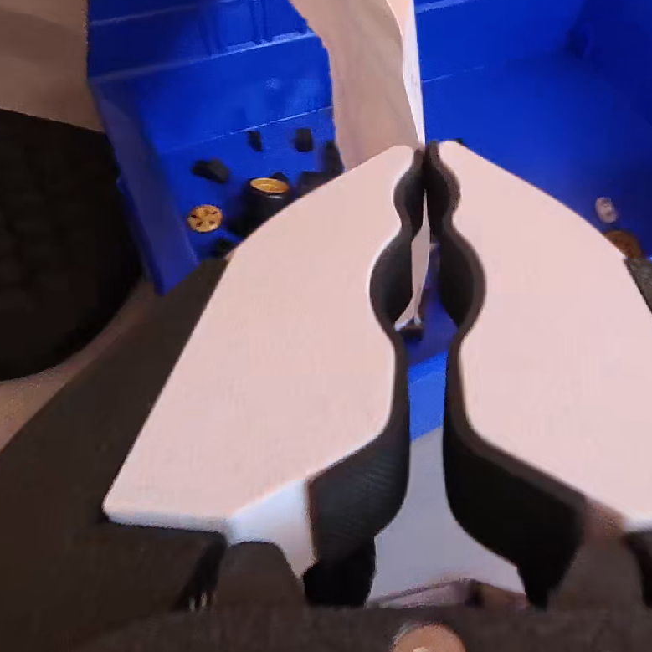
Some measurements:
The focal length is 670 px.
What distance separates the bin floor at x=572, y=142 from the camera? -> Approximately 352mm
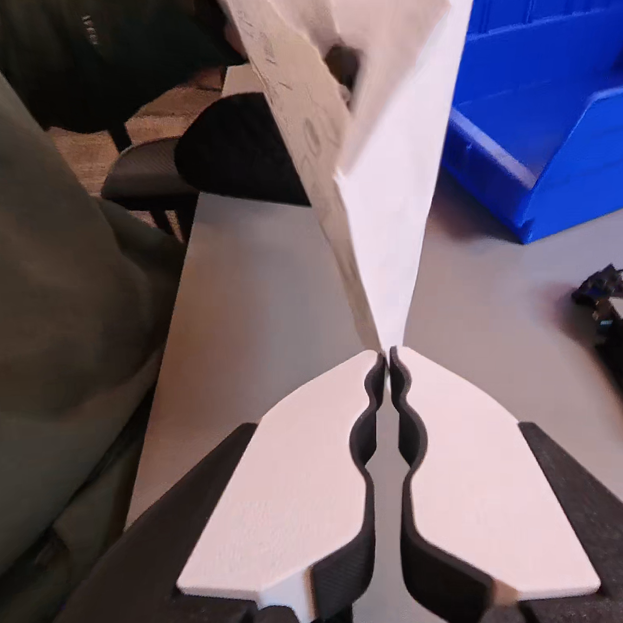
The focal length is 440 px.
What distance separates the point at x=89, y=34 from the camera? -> Approximately 378mm
